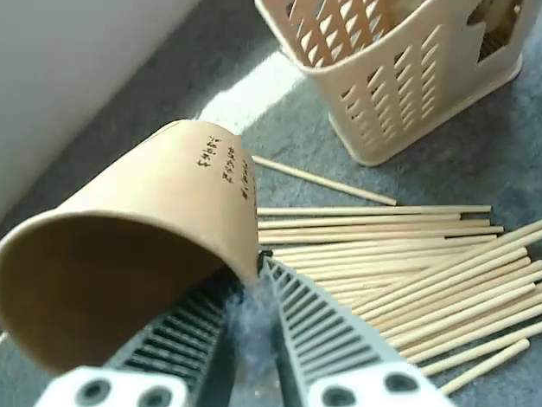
Taking depth into account, what's the distance between pixel (211, 346) and pixel (382, 212) in meters? Digits only.
0.245

what is distance of pixel (392, 265) to the camera
(Unit: meters) Digits only.
0.299

Measure pixel (137, 19) to pixel (326, 220), straight line. (Unit: meters) Digits only.
0.300

i need the depth for pixel (211, 346)
(Unit: meters) Digits only.
0.092

Which of pixel (315, 73) and pixel (382, 212) is at the greater distance from the camera?
pixel (382, 212)

How far away does pixel (205, 39) sit from the point where this was shot in meters? Digits only.
0.423

I'd like the distance from the camera to pixel (137, 19). (Unit: meters) Digits only.
0.421

